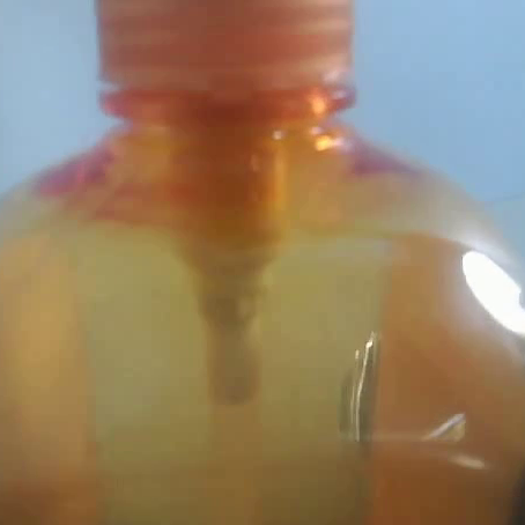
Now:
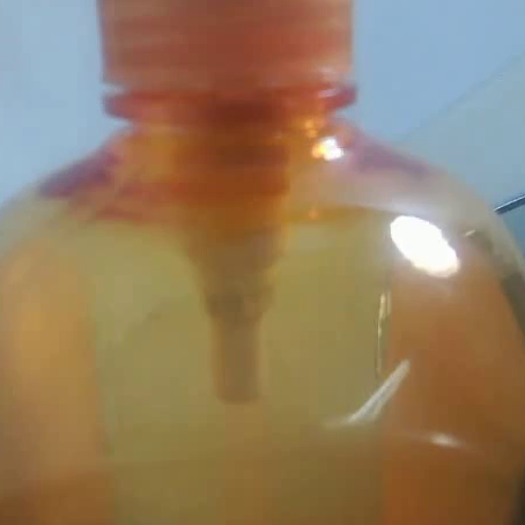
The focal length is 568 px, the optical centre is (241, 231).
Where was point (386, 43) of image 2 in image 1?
[416, 119]
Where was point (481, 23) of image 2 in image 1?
[507, 134]
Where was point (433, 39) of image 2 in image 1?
[459, 133]
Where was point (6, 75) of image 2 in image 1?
[50, 11]
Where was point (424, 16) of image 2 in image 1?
[458, 108]
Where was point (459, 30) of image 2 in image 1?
[485, 133]
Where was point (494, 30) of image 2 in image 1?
[516, 145]
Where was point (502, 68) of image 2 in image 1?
[512, 183]
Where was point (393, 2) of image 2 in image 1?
[435, 85]
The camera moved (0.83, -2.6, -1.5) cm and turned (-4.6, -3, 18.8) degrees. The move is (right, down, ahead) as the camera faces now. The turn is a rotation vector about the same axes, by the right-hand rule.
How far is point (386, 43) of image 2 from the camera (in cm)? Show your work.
Same point in image 1: (416, 119)
Lens distortion: small
With the camera's turn undone = (416, 119) rotated by (4.6, 3, -18.8) degrees = (398, 11)
Disparity in y = 11 - 43 = -32 px
Pixels from centre = 11 - 231 = -220 px
Depth = (focal length · move down - pixels from centre · move ahead) / disparity = (568 · (-2.6) - (-220) · (-1.5)) / (-32) = (-1476.8 - 330) / (-32) = -1806.8 / (-32) = 56.5 cm
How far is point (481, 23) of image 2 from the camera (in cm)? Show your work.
Same point in image 1: (507, 134)
Lens distortion: small
With the camera's turn undone = (507, 134) rotated by (4.6, 3, -18.8) degrees = (495, -6)
Disparity in y = -6 - 23 = -29 px
Pixels from centre = -6 - 231 = -237 px
Depth = (focal length · move down - pixels from centre · move ahead) / disparity = (568 · (-2.6) - (-237) · (-1.5)) / (-29) = (-1476.8 - 355.5) / (-29) = -1832.3 / (-29) = 63.2 cm
